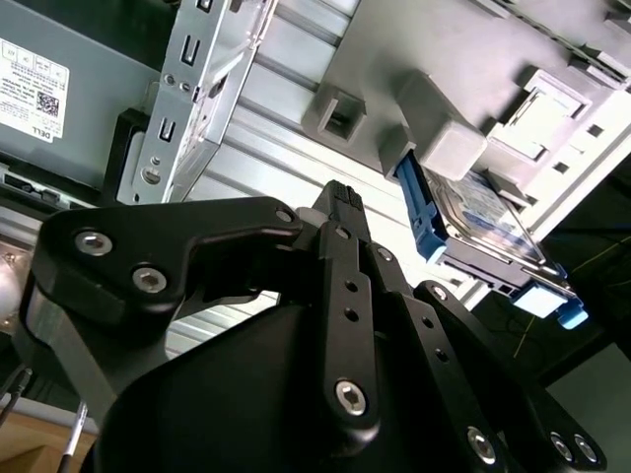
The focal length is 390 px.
How far does the disk at pixel <483, 212> sit from the point at <69, 90>?
Around 26.1 centimeters
Compared with the disk at pixel <483, 212>, is the point at <502, 447> farther from the camera? (yes/no)
No
The point at <411, 304> or the point at <587, 53>: which one is nearer the camera?
The point at <411, 304>
What distance is the point at <331, 397> from the camera at?
Around 6.3 centimeters
How far into the scene is the point at <236, 322>, counting from the camera?
Around 49.2 centimeters
Looking at this photo, would you say the point at <69, 90> is nearer to the camera than the point at <384, 226>? (yes/no)
Yes
